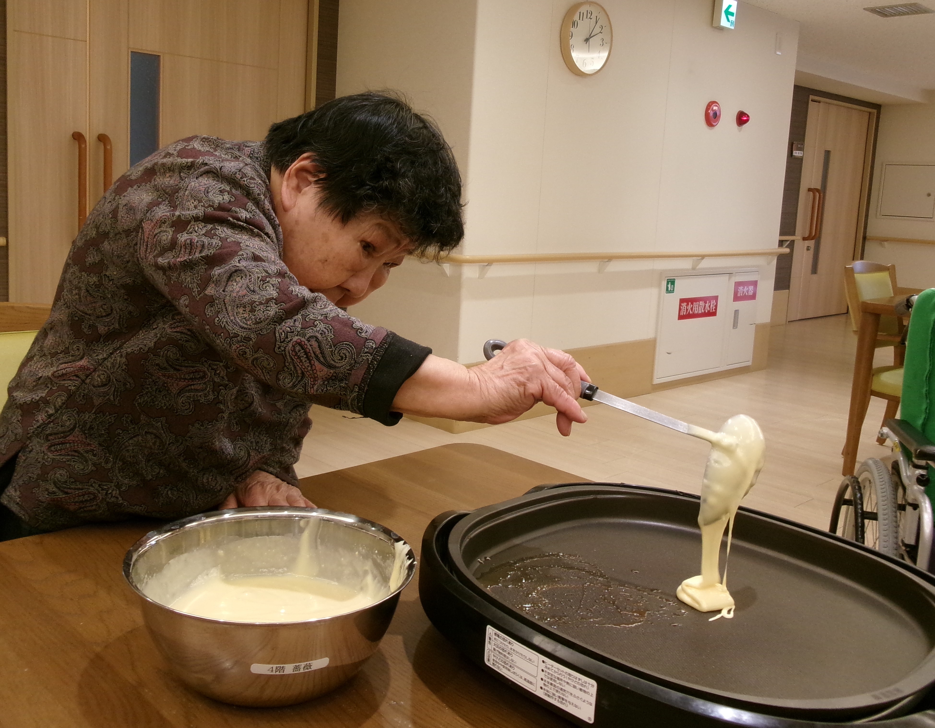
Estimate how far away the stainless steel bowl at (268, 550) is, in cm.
76.0
